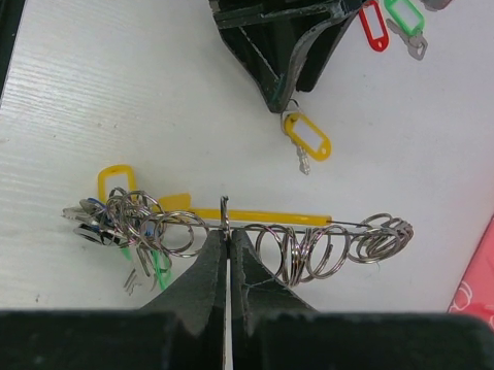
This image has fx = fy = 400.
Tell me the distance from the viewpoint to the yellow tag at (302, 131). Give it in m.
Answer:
Roughly 0.325 m.
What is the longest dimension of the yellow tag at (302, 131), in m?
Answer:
My estimate is 0.048 m.
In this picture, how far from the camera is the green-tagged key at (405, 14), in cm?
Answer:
That's 37.9 cm.
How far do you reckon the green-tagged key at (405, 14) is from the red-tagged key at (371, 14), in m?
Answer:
~0.042 m
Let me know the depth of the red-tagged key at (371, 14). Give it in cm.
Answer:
Estimated at 36.2 cm.
